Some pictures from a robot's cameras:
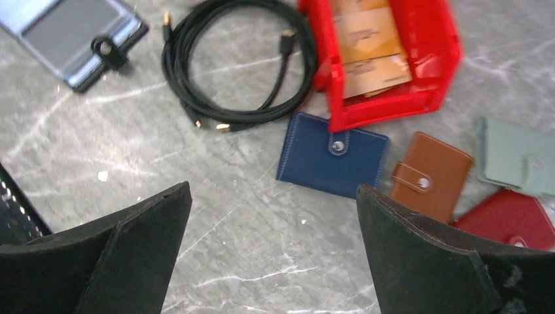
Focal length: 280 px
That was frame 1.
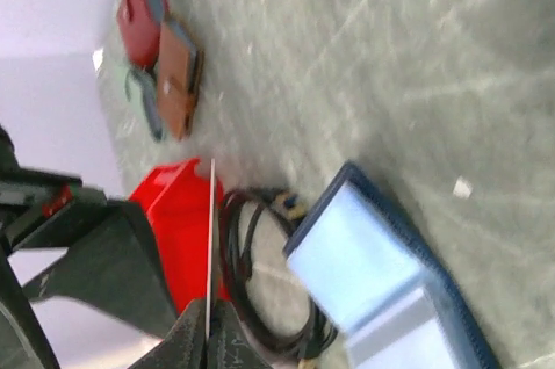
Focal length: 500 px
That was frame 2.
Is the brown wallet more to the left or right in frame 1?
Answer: Right
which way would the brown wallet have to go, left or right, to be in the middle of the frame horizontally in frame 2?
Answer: Right
